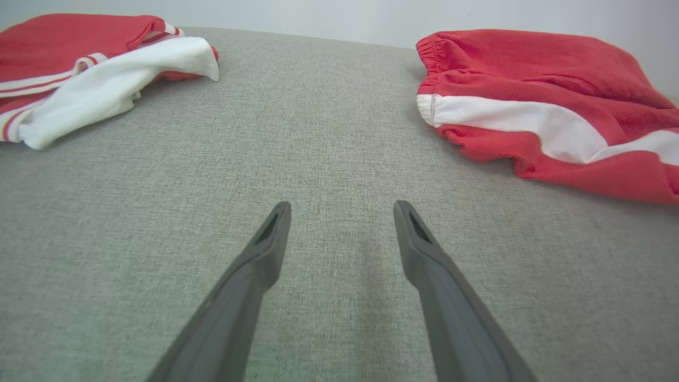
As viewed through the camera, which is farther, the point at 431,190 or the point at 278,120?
the point at 278,120

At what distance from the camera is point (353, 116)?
19.2cm

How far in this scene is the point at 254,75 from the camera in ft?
0.74

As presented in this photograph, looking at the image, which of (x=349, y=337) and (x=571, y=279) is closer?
(x=349, y=337)

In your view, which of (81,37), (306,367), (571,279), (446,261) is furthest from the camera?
(81,37)

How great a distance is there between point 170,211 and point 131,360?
2.56 inches

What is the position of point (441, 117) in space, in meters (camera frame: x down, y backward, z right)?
(-0.043, -0.168, 0.068)

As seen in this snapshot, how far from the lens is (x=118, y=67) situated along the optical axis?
0.17 m

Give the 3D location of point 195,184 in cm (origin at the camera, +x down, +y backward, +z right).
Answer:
(0.1, -14.3, -7.7)

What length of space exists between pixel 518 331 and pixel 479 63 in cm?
20.3

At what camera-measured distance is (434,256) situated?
0.07 metres

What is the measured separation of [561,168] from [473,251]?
9.0 cm

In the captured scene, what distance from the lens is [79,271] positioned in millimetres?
111

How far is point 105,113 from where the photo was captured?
0.537 feet

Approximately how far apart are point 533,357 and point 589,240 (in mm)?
83

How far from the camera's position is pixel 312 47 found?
29.4 cm

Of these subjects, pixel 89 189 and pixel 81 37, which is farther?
pixel 81 37

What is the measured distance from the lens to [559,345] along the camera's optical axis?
11.0 cm

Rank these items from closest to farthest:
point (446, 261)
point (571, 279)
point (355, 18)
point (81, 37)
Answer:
1. point (446, 261)
2. point (571, 279)
3. point (81, 37)
4. point (355, 18)

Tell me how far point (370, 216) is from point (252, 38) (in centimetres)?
27.4

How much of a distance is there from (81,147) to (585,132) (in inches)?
12.55

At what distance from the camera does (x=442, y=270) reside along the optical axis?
0.226 feet

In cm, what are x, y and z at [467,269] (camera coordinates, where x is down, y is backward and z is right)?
(4.2, -12.6, 6.4)
